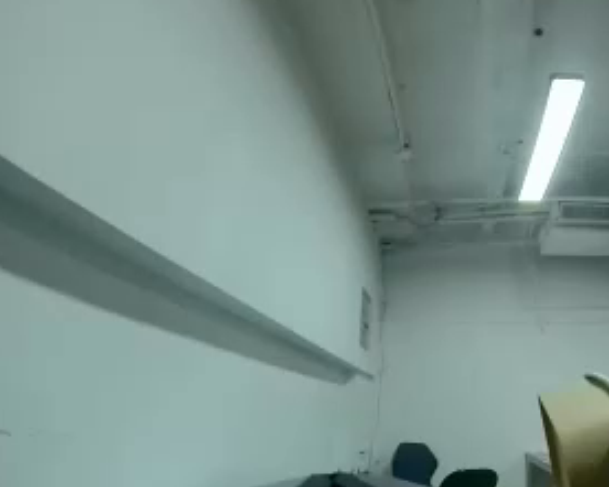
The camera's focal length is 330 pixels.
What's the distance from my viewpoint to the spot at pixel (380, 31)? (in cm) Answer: 170.4 centimetres
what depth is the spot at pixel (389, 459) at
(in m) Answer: 2.835 metres
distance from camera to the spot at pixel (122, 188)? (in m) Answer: 0.763 metres
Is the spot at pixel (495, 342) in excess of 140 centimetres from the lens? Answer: yep
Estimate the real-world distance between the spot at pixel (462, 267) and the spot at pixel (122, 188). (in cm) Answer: 364.9 centimetres
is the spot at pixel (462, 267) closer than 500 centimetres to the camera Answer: yep
